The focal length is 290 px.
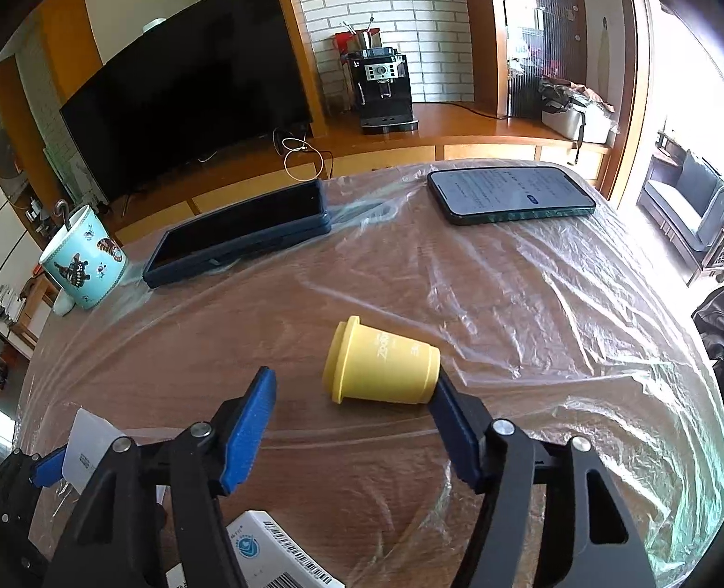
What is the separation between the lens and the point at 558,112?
0.85 meters

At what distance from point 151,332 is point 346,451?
0.16m

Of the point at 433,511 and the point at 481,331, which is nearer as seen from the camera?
the point at 433,511

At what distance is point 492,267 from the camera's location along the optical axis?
6.24 inches

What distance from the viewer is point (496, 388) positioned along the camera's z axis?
0.12 metres

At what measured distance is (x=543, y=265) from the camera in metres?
0.15

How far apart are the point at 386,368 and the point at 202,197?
3.996ft

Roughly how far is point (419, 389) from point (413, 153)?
1.07 meters

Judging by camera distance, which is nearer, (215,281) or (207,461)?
(207,461)

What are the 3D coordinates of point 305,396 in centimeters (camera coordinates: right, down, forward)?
(-2.6, 4.7, 12.6)

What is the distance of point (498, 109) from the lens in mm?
1060

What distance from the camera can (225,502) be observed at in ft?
0.31

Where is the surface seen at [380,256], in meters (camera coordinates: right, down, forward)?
(0.012, -0.023, 0.176)

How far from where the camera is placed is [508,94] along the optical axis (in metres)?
1.00

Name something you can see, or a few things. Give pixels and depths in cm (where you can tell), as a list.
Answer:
- long wooden sideboard (460, 133): 95.0 cm
- black coffee machine (385, 93): 91.1 cm
- white brick wall (413, 30)
- grey sofa (689, 198)
- round wooden table (529, 315): 13.5 cm
- big dark television (193, 90): 81.0 cm

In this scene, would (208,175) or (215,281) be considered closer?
(215,281)

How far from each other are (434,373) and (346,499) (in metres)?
0.06

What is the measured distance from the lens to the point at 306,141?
1.03m
